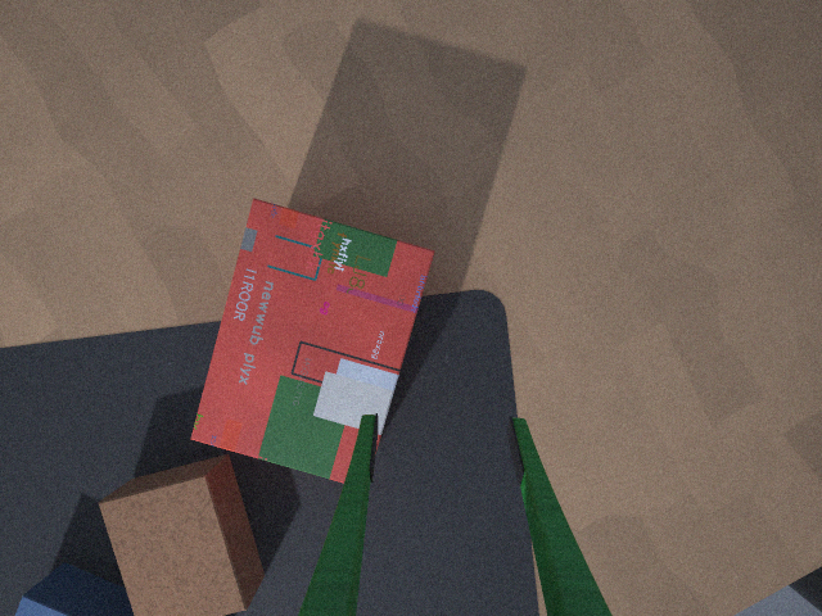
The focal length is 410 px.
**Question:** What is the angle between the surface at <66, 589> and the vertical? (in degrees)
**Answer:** 0

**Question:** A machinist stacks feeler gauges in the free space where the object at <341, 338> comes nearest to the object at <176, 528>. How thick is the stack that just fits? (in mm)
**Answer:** 26

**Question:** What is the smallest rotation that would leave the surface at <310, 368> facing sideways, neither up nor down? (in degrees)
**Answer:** 90

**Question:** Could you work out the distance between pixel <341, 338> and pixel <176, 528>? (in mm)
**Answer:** 140

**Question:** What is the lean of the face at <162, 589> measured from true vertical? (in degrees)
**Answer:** 90

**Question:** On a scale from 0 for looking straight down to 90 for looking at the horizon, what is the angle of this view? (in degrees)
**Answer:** 4

